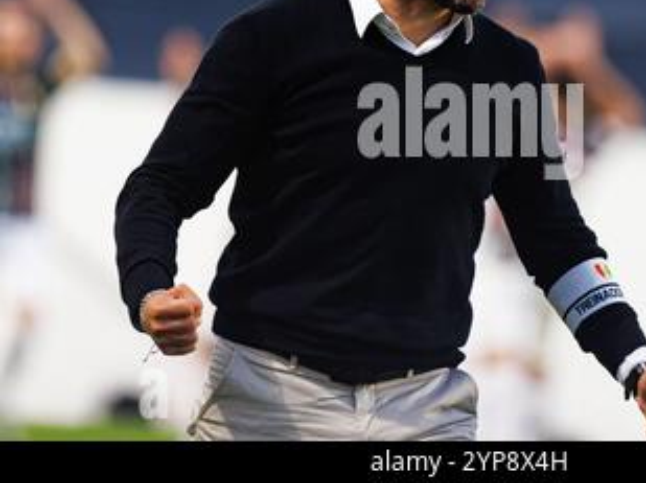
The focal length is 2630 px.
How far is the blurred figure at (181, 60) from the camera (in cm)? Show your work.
Opposite edges: (181, 26), (181, 88)
Real span ~ 34.2 cm
Apparent span = 88 - 26 = 62 px
Depth = focal length * real span / apparent span = 2630 * 34.2 / 62 = 1450.7 cm
